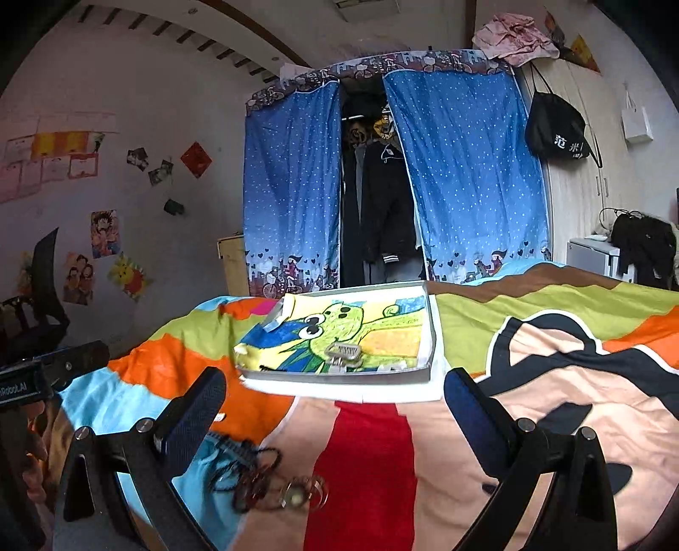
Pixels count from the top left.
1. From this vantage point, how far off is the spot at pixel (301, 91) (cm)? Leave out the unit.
113
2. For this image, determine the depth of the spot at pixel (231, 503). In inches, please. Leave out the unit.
8
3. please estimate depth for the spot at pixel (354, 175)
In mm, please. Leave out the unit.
1202
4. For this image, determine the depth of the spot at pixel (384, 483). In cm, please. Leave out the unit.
23
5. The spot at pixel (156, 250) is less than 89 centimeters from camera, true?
no
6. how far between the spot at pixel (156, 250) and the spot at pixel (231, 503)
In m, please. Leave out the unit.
2.28
